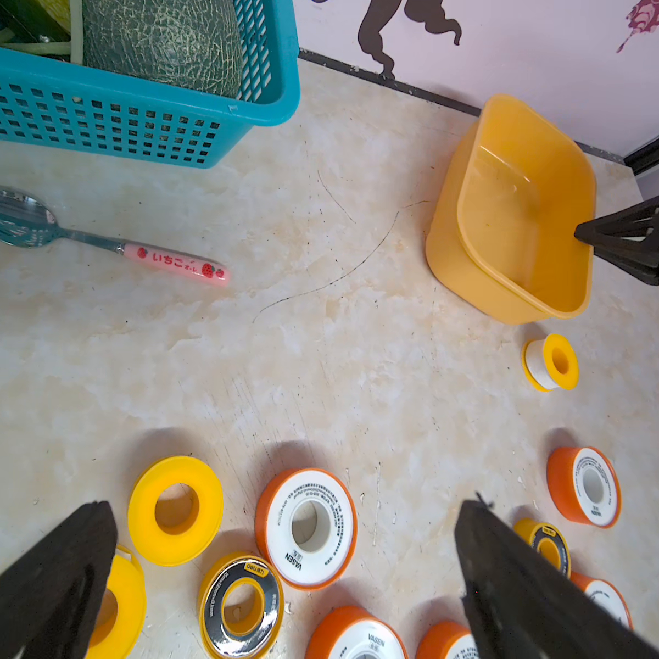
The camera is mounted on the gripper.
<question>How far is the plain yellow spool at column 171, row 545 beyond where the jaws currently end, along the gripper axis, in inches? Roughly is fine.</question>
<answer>3 inches</answer>
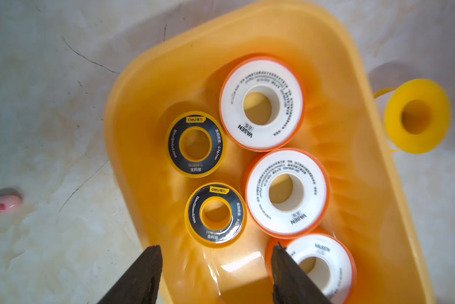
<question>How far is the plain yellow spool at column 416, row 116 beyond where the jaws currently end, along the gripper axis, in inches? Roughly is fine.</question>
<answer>3 inches</answer>
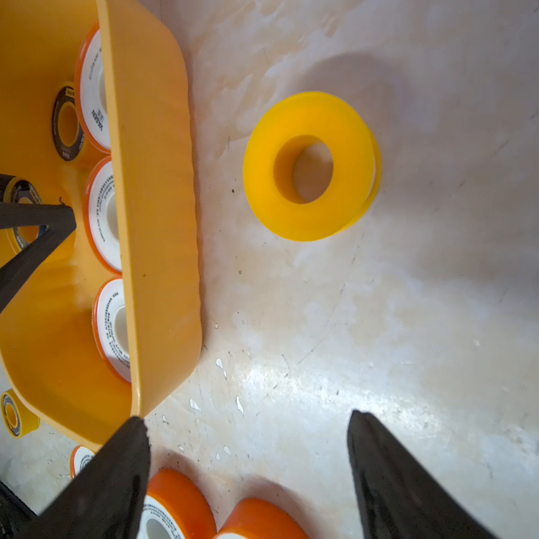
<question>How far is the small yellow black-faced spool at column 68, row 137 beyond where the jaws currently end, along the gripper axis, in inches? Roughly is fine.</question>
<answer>7 inches</answer>
